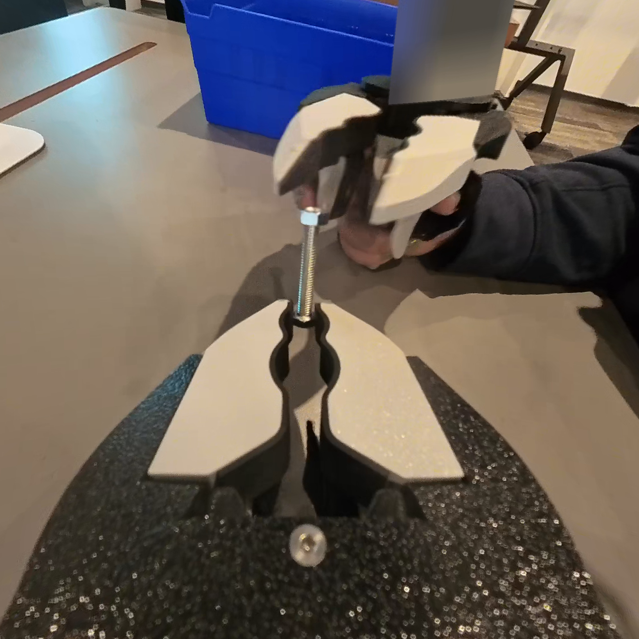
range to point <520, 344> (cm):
23
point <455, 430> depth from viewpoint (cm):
7
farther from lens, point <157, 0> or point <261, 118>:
point <157, 0>
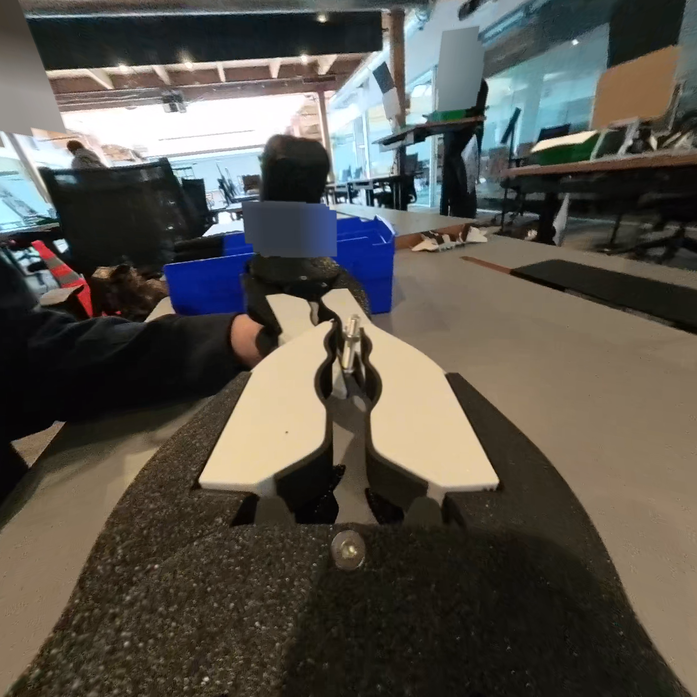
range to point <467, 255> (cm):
59
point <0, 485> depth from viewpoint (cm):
21
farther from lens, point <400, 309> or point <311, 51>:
point <311, 51>
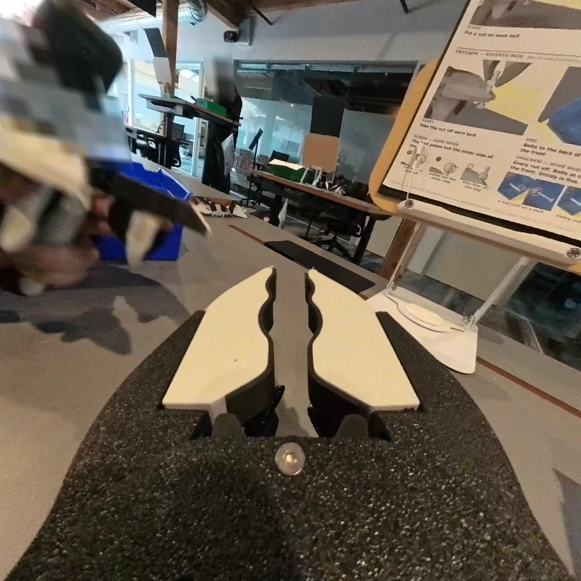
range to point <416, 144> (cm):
36
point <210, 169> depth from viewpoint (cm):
330
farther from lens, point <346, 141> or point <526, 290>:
point <346, 141>
